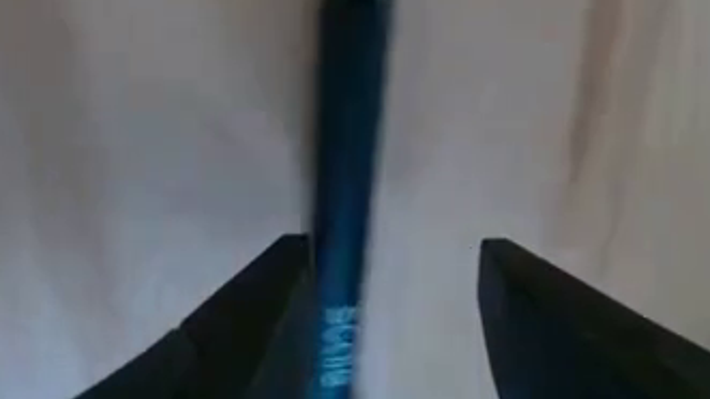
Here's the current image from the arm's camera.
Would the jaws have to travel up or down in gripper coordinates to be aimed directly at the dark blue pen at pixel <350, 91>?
up

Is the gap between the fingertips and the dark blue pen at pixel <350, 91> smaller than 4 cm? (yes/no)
yes

